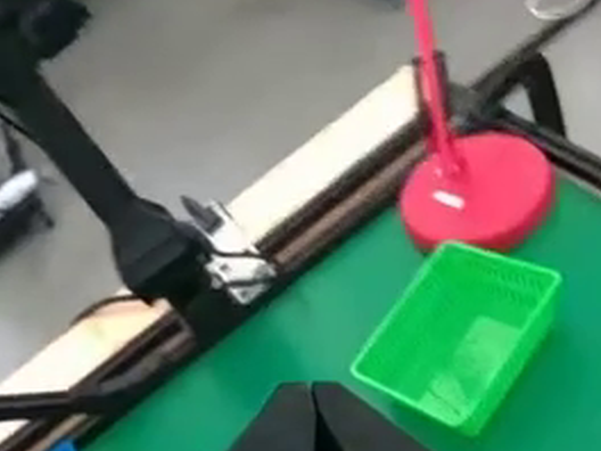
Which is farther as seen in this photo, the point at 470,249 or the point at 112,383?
the point at 112,383

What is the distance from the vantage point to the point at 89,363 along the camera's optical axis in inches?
33.26

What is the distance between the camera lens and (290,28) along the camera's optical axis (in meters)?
3.046

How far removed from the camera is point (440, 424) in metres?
0.621

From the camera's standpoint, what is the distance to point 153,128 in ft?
9.846

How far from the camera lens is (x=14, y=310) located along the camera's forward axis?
8.103 feet

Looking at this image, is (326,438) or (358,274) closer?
(326,438)

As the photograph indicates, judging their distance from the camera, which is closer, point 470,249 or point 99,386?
point 470,249

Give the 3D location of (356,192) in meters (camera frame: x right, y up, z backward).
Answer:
(0.060, 0.035, -0.843)

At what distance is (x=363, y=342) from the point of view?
2.334 ft

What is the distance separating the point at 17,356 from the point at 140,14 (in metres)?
2.222

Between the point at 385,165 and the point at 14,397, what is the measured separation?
1.557 feet

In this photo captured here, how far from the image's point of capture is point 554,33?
2.287 metres

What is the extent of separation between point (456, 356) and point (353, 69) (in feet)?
6.789

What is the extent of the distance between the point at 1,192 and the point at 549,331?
8.400ft

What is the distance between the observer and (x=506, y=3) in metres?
2.491

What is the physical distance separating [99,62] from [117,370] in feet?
10.589

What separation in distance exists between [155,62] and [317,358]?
2.903 m

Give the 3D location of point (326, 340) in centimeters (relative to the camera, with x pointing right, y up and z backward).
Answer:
(2.4, -11.5, -73.3)

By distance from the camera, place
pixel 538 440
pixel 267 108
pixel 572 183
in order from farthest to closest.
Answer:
1. pixel 267 108
2. pixel 572 183
3. pixel 538 440

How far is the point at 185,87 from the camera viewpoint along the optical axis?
3118 millimetres

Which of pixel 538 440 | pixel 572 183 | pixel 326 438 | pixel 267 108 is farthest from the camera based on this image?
pixel 267 108

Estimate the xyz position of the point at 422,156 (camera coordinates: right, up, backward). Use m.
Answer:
(0.131, 0.075, -0.835)
